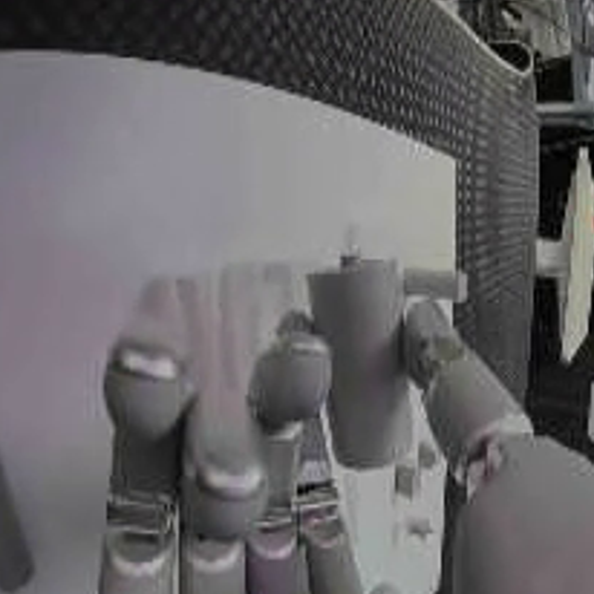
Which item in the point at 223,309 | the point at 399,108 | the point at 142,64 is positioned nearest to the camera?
the point at 142,64

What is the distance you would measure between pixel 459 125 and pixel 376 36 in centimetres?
13.8

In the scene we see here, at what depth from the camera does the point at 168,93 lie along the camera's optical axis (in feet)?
0.473

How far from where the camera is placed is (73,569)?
116 mm

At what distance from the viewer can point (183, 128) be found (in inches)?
5.87

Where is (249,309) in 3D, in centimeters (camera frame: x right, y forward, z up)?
(-2.1, 17.4, -0.4)

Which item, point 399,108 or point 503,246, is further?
point 503,246

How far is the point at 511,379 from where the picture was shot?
0.535 m

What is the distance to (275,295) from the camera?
18.5cm

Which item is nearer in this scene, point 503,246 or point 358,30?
point 358,30

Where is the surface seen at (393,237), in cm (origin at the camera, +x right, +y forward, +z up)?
(6.3, 25.3, 3.3)

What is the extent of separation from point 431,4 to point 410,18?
0.042 metres

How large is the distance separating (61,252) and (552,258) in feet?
4.137

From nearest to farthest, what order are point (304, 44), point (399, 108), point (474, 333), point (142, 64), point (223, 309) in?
point (142, 64) → point (223, 309) → point (304, 44) → point (399, 108) → point (474, 333)

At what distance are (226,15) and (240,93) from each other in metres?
0.030

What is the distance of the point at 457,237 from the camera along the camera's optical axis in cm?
34.0

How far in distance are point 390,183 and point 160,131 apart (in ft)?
0.507

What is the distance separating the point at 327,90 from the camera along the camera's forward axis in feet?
0.687

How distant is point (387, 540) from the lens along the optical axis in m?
0.276

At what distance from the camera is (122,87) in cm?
13.1

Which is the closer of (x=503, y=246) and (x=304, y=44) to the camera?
(x=304, y=44)

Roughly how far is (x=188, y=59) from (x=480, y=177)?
1.067 ft

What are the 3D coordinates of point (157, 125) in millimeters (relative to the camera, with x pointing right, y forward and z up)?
(-53, 142, 53)
